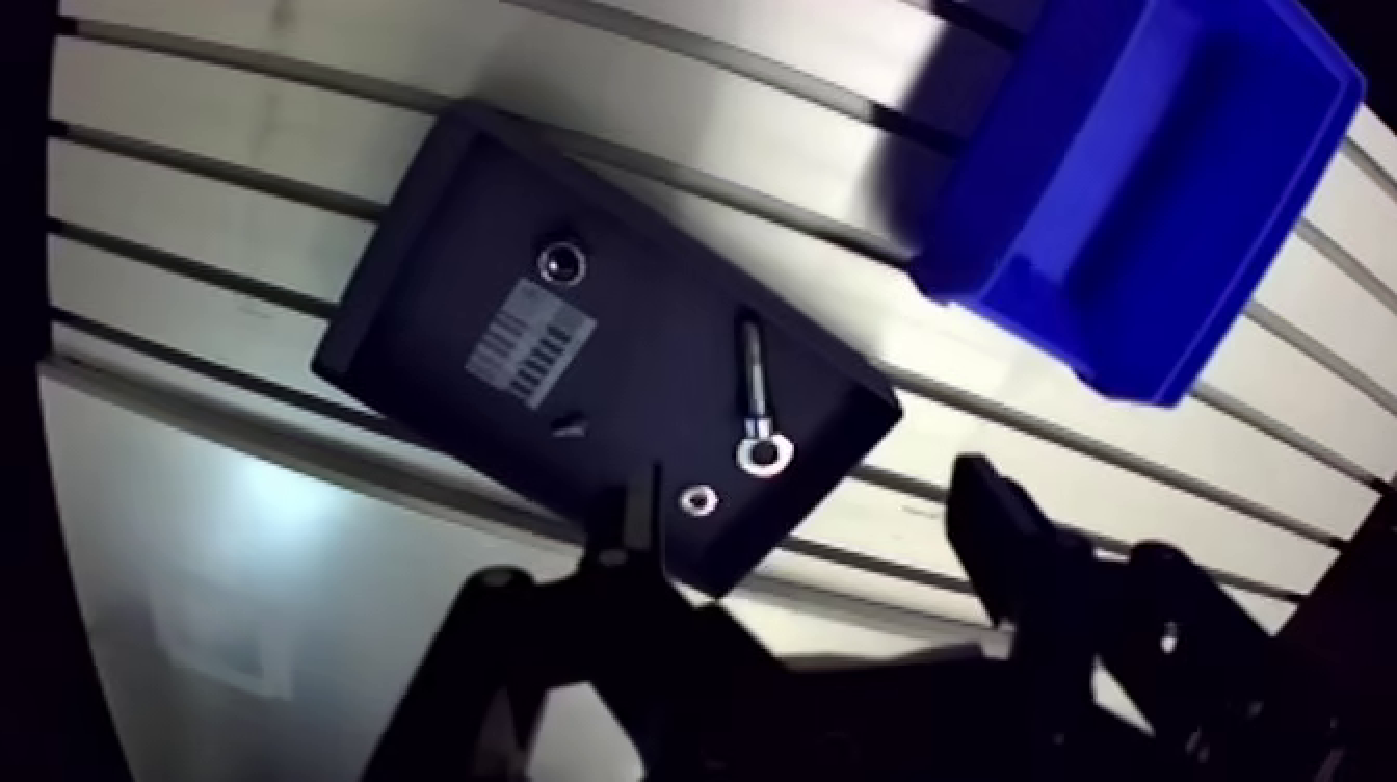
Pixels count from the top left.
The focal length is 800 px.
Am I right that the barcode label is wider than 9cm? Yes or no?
No
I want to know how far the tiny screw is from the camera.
34cm
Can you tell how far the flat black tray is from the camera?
30cm
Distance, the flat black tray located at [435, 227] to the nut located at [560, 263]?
5cm
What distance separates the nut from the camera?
30cm
